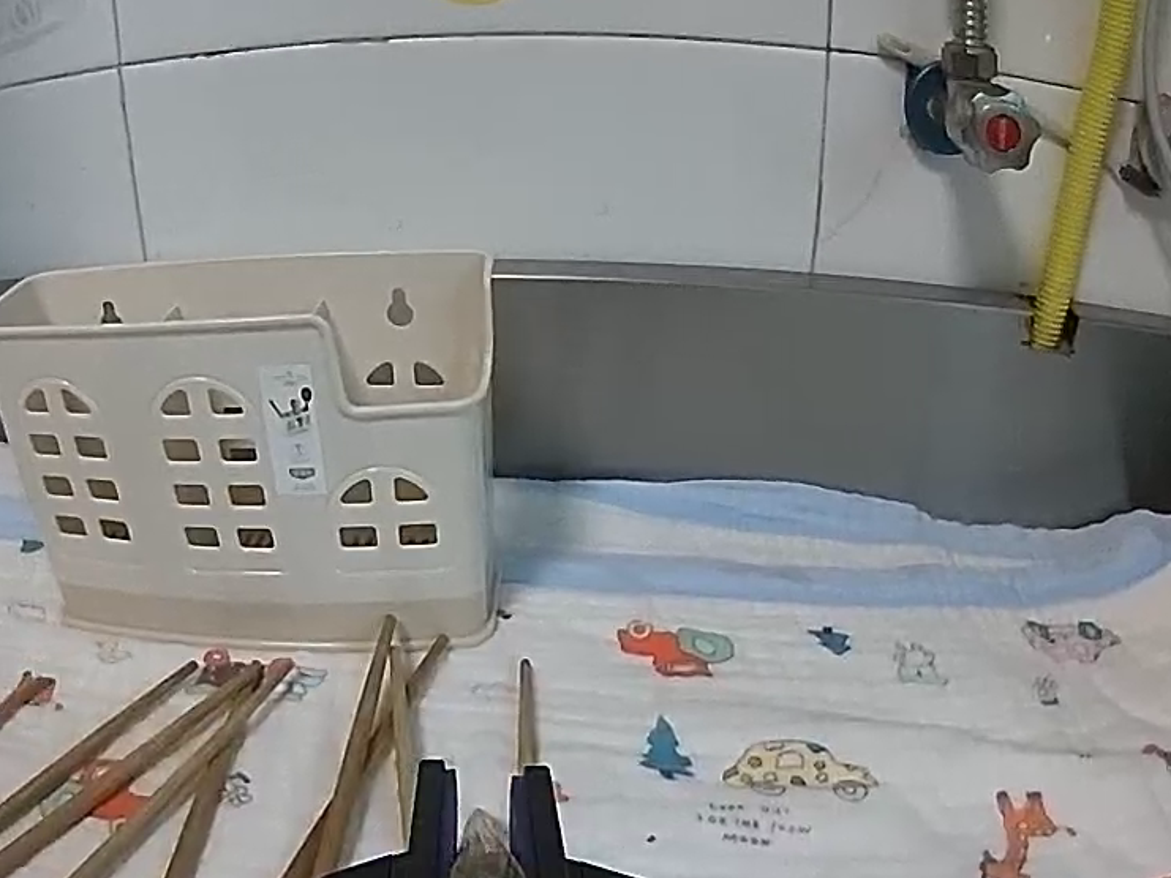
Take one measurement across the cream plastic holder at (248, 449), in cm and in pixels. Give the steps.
Physical size ≈ 15.4 cm
Edge pixels: (230, 259), (236, 640)
Size in pixels = √((236 − 230)² + (640 − 259)²) = 381 px
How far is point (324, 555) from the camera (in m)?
0.366
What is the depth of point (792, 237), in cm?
42.1
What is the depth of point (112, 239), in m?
0.464
